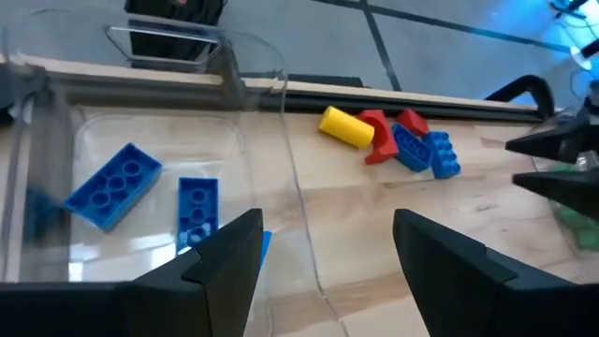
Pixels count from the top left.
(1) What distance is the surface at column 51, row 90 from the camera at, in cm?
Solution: Approximately 24.4 centimetres.
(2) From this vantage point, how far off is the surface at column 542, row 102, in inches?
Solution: Approximately 22.3 inches.
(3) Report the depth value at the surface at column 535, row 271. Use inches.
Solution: Approximately 2.5 inches.
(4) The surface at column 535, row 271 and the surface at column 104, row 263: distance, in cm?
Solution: Approximately 26.4 centimetres.
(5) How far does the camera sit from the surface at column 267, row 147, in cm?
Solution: Approximately 32.6 centimetres.
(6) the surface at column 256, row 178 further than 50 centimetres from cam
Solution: No.
